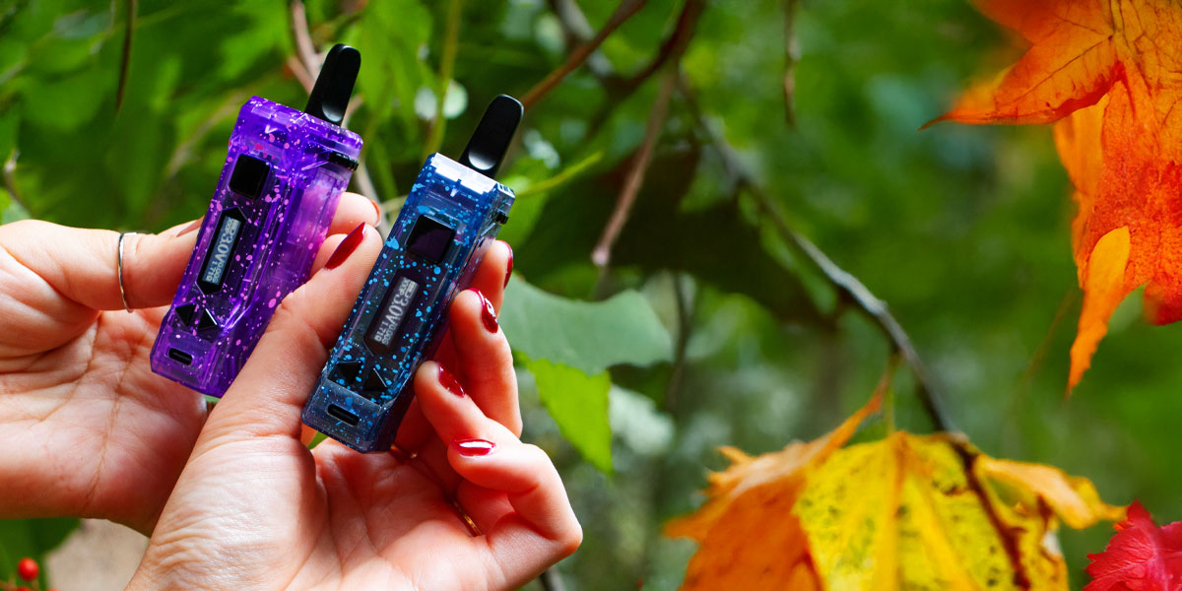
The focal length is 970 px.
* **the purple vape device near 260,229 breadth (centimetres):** 3
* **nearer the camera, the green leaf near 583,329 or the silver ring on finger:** silver ring on finger
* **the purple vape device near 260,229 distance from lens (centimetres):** 26
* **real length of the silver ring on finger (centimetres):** 2
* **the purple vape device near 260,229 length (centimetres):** 10
